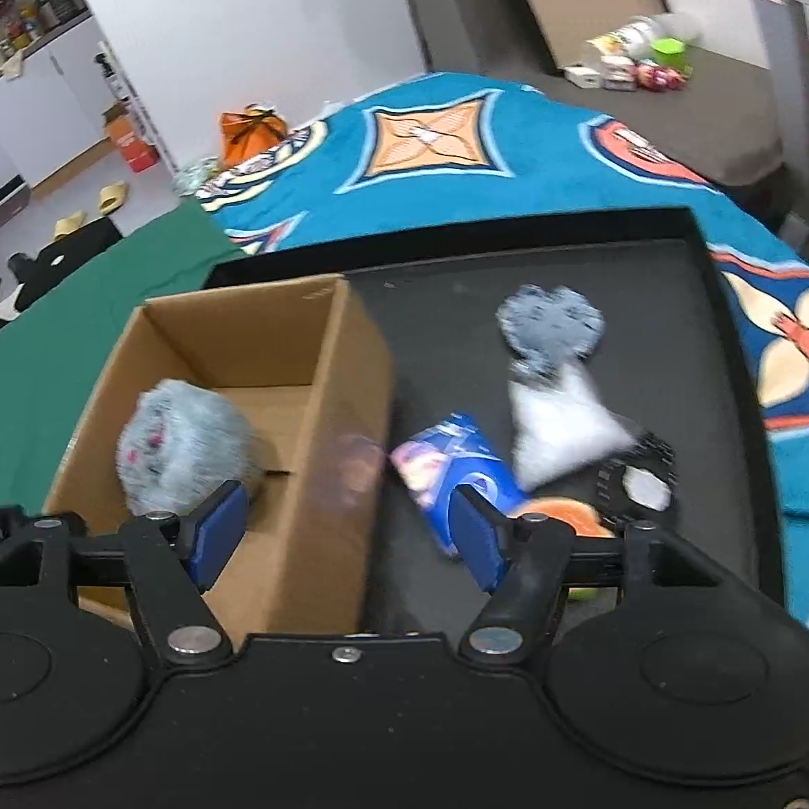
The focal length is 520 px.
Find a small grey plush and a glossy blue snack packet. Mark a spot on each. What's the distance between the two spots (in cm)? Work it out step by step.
Small grey plush: pixel (185, 441), depth ≈ 26.2 cm
Glossy blue snack packet: pixel (444, 456), depth ≈ 27.2 cm
Difference in the image plane ≈ 13.9 cm
Depth difference = 27.2 - 26.2 = 1.0 cm
Straight-line distance = √(difference in the image plane² + depth difference²) = √(13.9² + 1.0²) = 13.9 cm
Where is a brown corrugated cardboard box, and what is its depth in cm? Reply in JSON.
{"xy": [299, 354], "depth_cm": 32.0}
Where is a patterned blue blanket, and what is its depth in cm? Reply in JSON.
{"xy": [436, 149], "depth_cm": 50.2}
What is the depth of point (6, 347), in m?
0.571
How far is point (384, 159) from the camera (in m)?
0.521
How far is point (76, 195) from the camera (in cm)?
205.6
